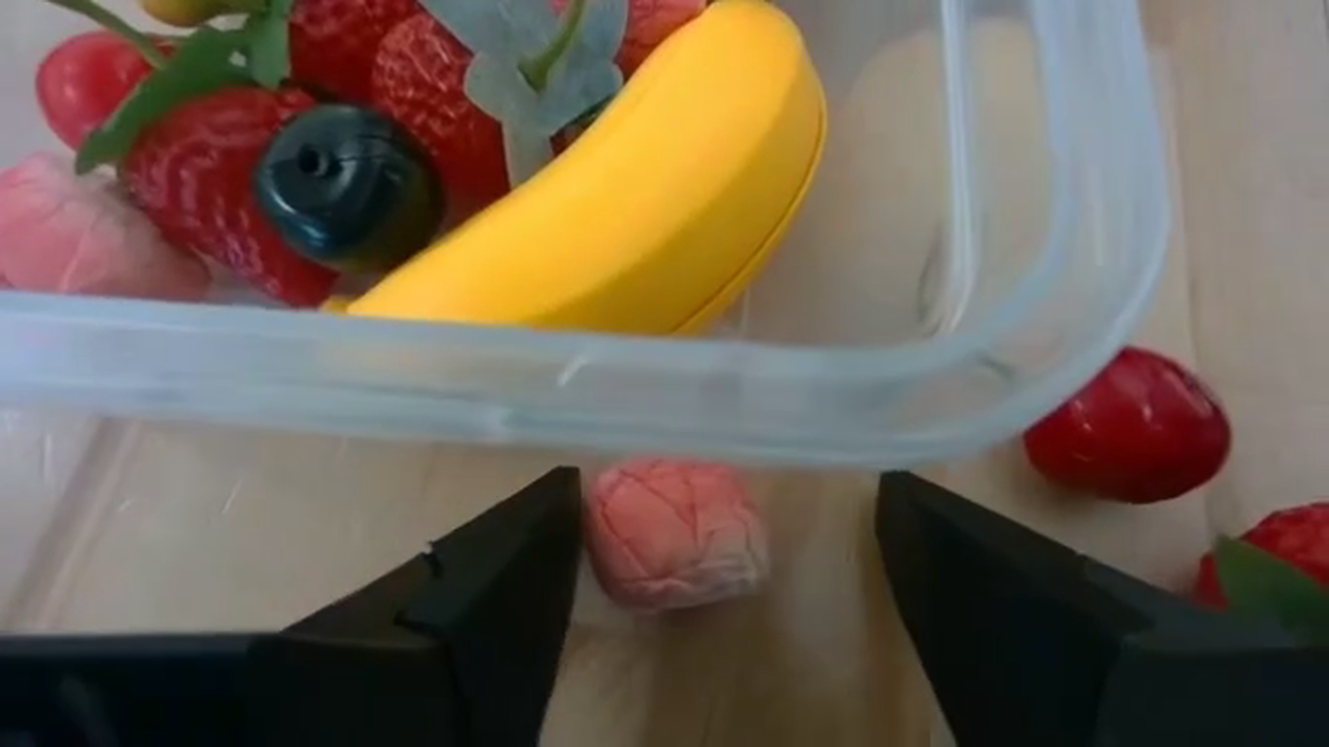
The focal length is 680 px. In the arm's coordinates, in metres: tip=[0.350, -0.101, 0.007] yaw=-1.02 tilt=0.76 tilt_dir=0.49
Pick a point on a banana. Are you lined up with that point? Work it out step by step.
Banana: at (619, 247)
Going straight down, the gripper lands at: (732, 498)
Offset right in the image: about -0.019 m
Offset up in the image: about 0.030 m
Image right, in the arm's axes = (cos(yaw), sin(yaw)) = (cos(-1.02), sin(-1.02)) = (0.523, -0.852)
Image up, in the arm's axes = (-sin(yaw), cos(yaw)) = (0.852, 0.523)
Move = offset right * image right + offset up * image up = -0.019 * (0.523, -0.852) + 0.030 * (0.852, 0.523) = (0.016, 0.032) m
Target = tip + move = (0.350, -0.101) + (0.016, 0.032) = (0.366, -0.069) m
Distance to move = sqrt(0.016^2 + 0.032^2) = 0.036 m
Lined up (within 0.02 m)? 0.036 >= 0.02, so no
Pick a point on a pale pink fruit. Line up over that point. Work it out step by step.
Pale pink fruit: at (86, 247)
Going straight down, the gripper lands at: (732, 498)
Offset right in the image: about -0.103 m
Offset up in the image: about 0.035 m
Image right, in the arm's axes = (cos(yaw), sin(yaw)) = (cos(-1.02), sin(-1.02)) = (0.523, -0.852)
Image up, in the arm's axes = (-sin(yaw), cos(yaw)) = (0.852, 0.523)
Move = offset right * image right + offset up * image up = -0.103 * (0.523, -0.852) + 0.035 * (0.852, 0.523) = (-0.024, 0.106) m
Target = tip + move = (0.350, -0.101) + (-0.024, 0.106) = (0.326, 0.005) m
Distance to move = sqrt((-0.024)^2 + 0.106^2) = 0.109 m
Lined up before the move (within 0.02 m)? 0.109 >= 0.02, so no
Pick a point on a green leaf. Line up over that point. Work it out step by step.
Green leaf: at (200, 71)
Going straight down, the gripper lands at: (732, 498)
Offset right in the image: about -0.088 m
Offset up in the image: about 0.063 m
Image right, in the arm's axes = (cos(yaw), sin(yaw)) = (cos(-1.02), sin(-1.02)) = (0.523, -0.852)
Image up, in the arm's axes = (-sin(yaw), cos(yaw)) = (0.852, 0.523)
Move = offset right * image right + offset up * image up = -0.088 * (0.523, -0.852) + 0.063 * (0.852, 0.523) = (0.008, 0.108) m
Target = tip + move = (0.350, -0.101) + (0.008, 0.108) = (0.358, 0.007) m
Distance to move = sqrt(0.008^2 + 0.108^2) = 0.108 m
Lined up before the move (within 0.02 m)? 0.108 >= 0.02, so no
